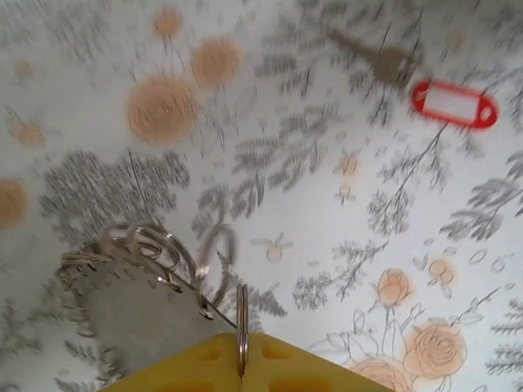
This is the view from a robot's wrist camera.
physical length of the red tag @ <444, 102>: 49 millimetres
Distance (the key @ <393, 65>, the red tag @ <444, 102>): 35 millimetres
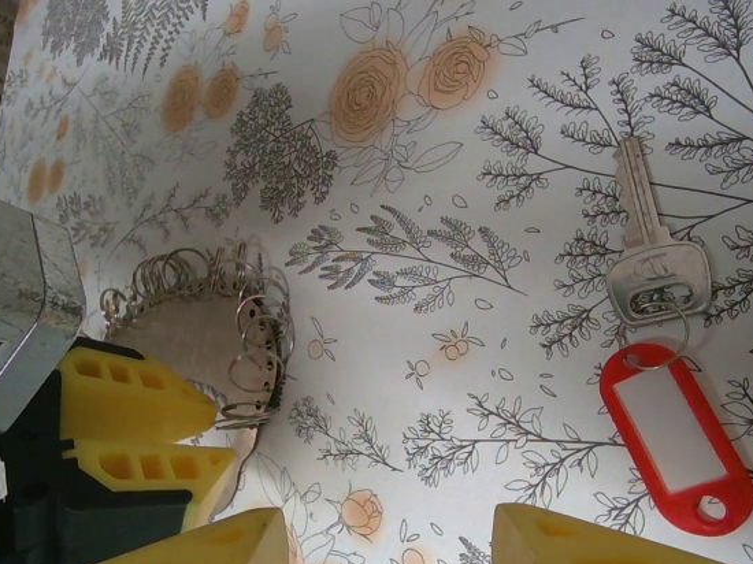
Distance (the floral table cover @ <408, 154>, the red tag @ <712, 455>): 137 millimetres
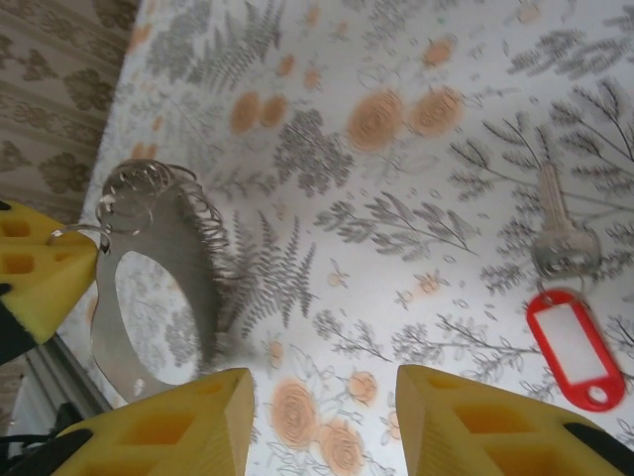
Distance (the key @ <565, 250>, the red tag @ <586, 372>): 50 millimetres
